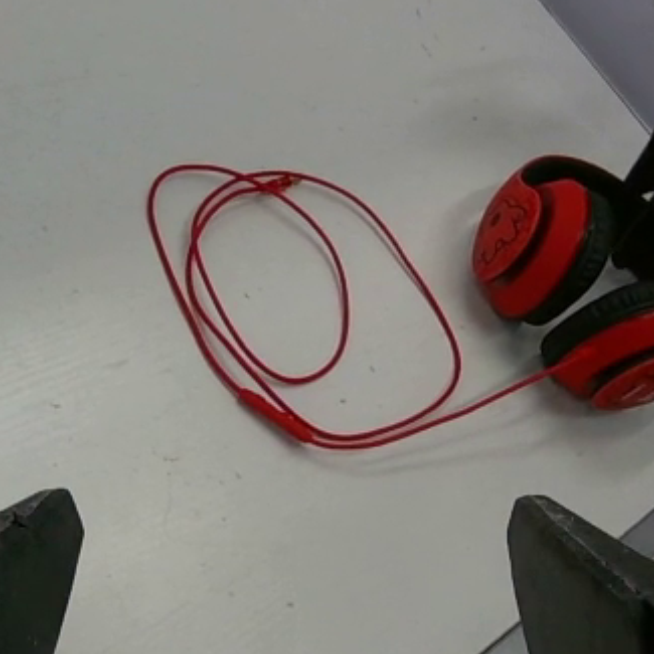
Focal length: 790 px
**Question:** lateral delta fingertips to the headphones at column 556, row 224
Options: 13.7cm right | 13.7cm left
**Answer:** 13.7cm right

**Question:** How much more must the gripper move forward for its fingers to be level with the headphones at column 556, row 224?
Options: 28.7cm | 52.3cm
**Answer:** 28.7cm

